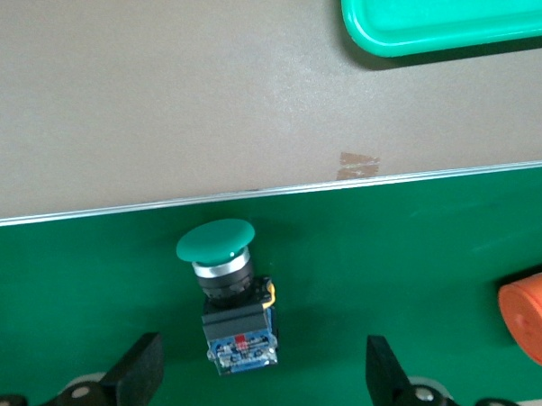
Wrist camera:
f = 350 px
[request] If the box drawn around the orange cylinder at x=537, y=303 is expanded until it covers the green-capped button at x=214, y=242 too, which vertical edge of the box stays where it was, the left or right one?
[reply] Right.
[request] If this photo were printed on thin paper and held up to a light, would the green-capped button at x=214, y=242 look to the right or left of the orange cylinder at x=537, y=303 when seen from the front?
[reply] Left.
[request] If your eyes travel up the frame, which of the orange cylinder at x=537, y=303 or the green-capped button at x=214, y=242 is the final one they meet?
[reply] The green-capped button.
